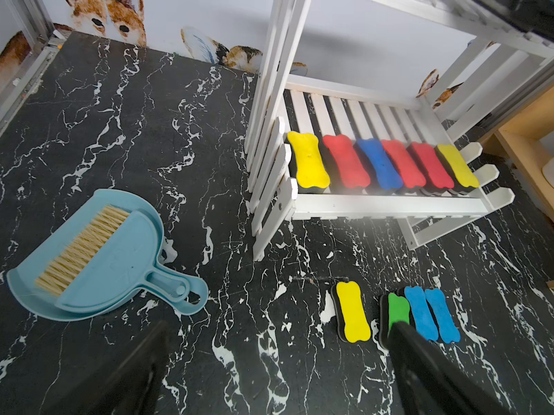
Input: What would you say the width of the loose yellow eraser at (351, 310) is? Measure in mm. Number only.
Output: 38
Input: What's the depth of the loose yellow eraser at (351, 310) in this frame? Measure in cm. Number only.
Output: 31.5
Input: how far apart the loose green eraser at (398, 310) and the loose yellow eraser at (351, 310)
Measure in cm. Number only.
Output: 7.6
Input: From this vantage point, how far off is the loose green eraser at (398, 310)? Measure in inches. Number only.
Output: 13.1
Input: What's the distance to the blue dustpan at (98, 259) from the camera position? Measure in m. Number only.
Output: 0.269
